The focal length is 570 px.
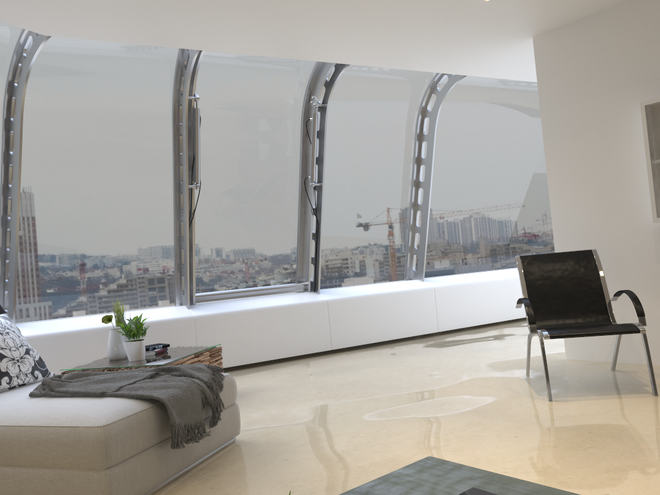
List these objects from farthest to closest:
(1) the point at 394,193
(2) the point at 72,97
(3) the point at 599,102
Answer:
(1) the point at 394,193
(2) the point at 72,97
(3) the point at 599,102

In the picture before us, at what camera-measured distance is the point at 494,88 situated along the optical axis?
7.44 metres

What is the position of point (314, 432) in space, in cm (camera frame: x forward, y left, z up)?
(353, 10, -114)

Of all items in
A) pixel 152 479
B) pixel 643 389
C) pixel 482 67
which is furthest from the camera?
pixel 482 67

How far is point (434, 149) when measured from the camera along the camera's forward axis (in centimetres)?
711

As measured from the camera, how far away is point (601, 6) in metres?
4.61

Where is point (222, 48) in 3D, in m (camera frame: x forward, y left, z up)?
(4.76, 0.90, 1.66)

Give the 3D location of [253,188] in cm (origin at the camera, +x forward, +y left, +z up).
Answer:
(643, 86, 66)

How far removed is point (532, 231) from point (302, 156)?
4.05 metres

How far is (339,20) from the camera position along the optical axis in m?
4.43

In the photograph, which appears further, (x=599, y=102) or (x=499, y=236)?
(x=499, y=236)

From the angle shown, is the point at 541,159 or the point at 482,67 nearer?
the point at 482,67

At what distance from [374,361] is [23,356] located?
3.36 metres

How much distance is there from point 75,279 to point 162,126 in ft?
5.82

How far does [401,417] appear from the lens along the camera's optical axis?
3678 millimetres

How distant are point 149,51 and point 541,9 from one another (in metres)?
3.47

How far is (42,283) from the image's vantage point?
5.61 meters

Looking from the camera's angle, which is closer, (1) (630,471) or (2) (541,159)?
(1) (630,471)

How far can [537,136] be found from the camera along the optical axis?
27.2 ft

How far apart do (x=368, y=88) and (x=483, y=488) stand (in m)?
5.15

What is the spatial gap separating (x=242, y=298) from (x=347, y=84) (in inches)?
107

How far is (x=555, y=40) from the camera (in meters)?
5.01

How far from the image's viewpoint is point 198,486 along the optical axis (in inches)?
110
